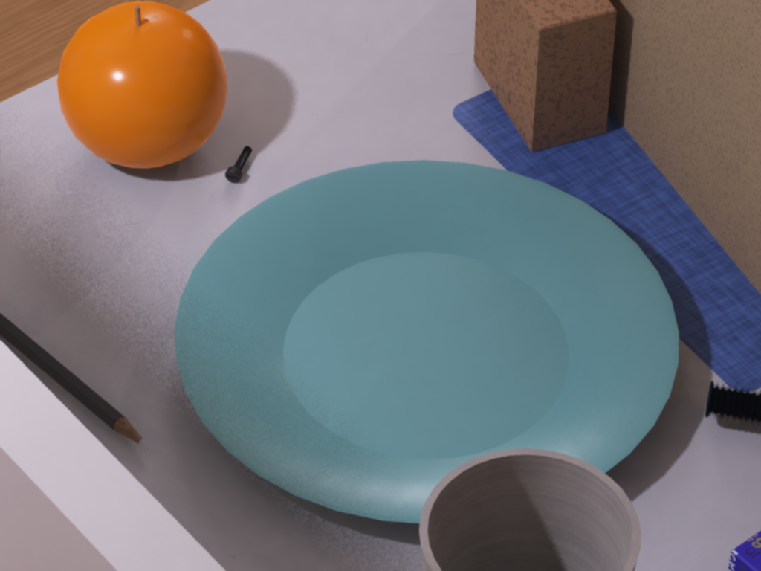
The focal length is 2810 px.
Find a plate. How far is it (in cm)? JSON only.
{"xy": [421, 332], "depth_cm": 119.7}
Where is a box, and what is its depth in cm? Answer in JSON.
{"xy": [548, 65], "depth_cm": 124.9}
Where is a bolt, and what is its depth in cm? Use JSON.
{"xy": [235, 170], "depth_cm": 126.3}
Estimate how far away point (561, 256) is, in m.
1.22
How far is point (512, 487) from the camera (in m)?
1.03
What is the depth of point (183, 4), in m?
2.35
